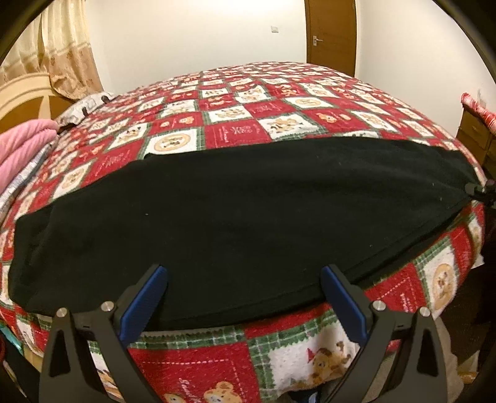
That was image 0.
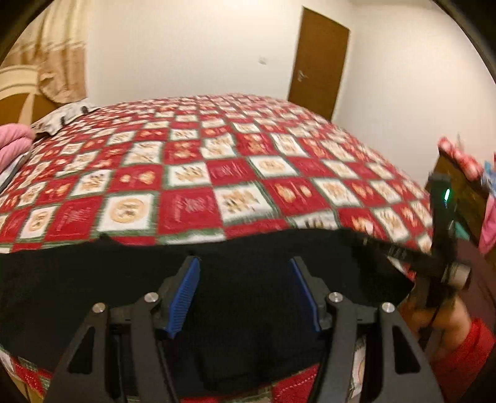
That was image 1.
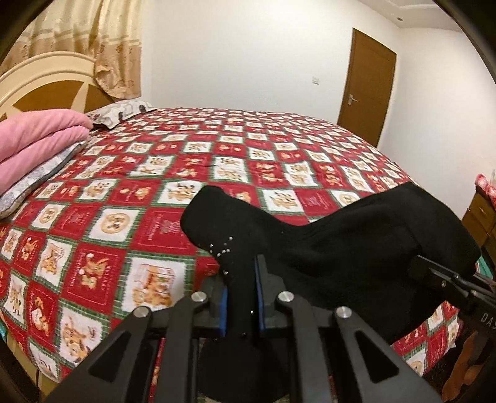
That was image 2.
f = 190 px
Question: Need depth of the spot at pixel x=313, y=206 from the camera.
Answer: ~14.4 inches

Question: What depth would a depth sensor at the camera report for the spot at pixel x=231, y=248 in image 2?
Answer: ~4.2 inches

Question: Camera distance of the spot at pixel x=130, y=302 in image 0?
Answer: ~2.7 inches

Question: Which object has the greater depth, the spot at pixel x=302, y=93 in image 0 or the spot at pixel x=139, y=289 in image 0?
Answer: the spot at pixel x=302, y=93 in image 0

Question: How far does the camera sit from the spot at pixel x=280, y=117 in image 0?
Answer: ~11.3 inches

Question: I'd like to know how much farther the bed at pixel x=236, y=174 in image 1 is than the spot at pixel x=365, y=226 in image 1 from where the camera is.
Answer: ~3.0 inches

